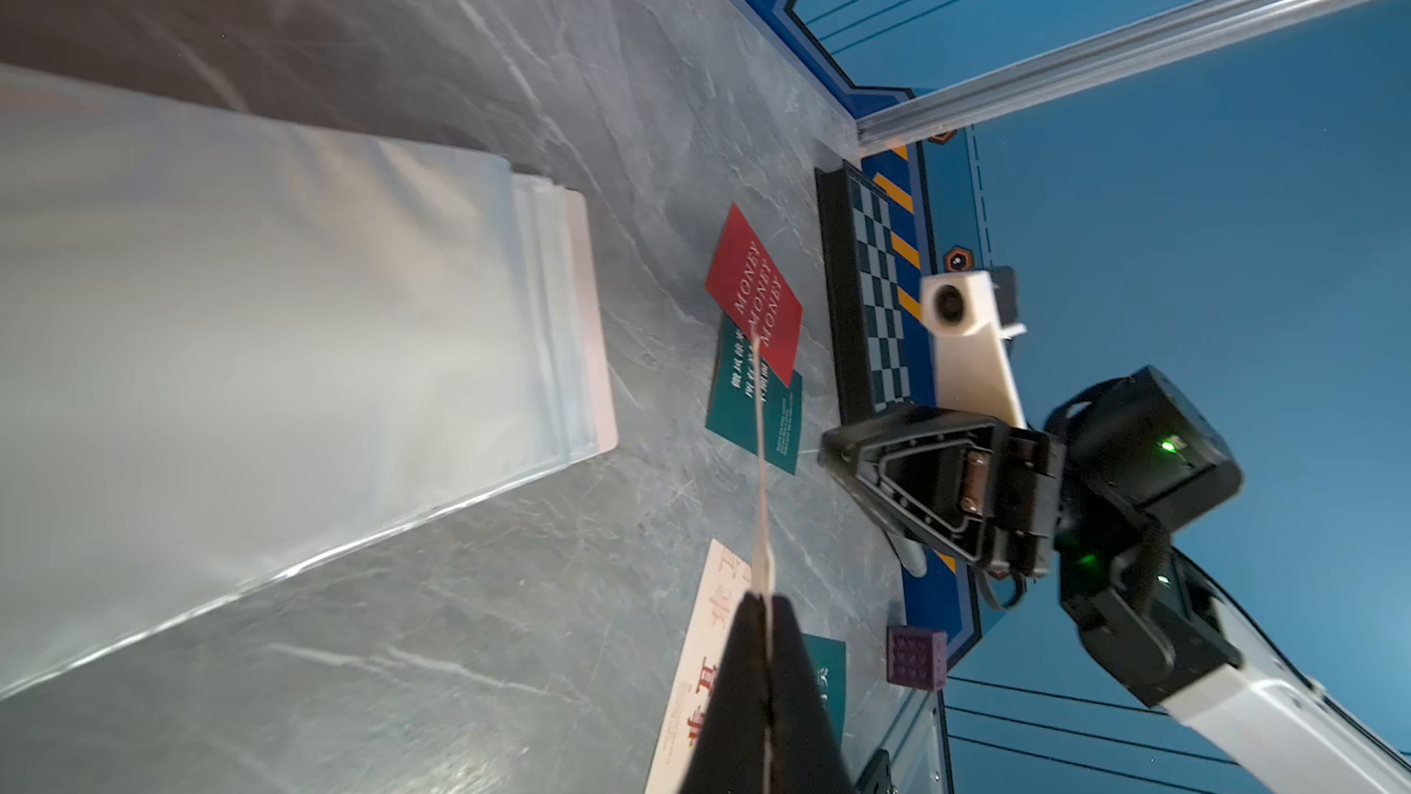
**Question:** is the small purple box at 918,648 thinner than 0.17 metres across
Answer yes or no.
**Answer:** Yes

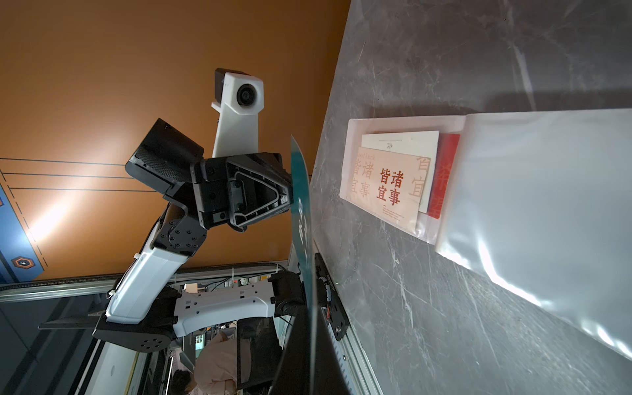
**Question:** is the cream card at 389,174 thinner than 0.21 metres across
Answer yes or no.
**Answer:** Yes

